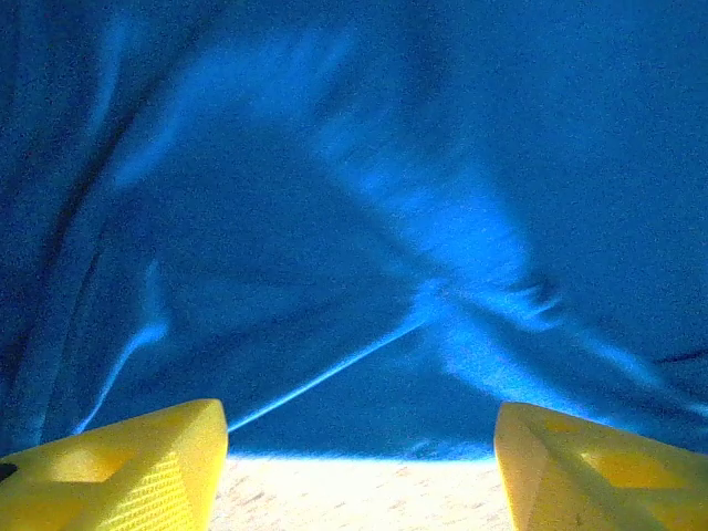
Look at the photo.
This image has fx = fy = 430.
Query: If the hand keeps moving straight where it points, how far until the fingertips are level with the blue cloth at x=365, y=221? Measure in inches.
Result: About 4.1 inches along the axis.
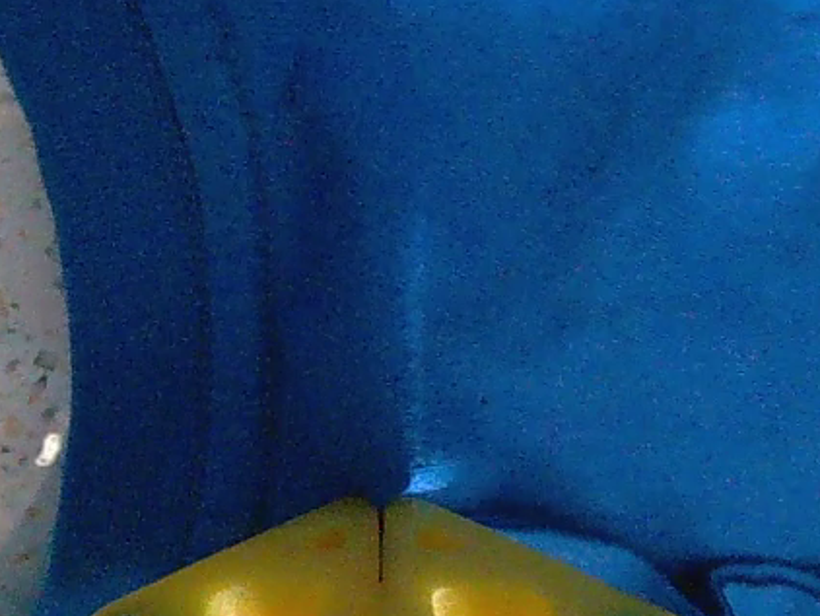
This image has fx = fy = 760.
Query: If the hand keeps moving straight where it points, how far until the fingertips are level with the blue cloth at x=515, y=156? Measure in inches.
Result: About 1.2 inches along the axis.
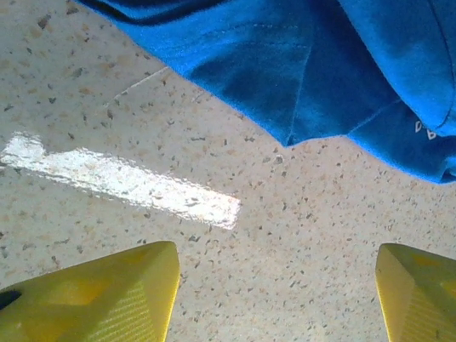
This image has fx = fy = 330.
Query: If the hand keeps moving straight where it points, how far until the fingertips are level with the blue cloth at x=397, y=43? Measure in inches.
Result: About 2.6 inches along the axis.
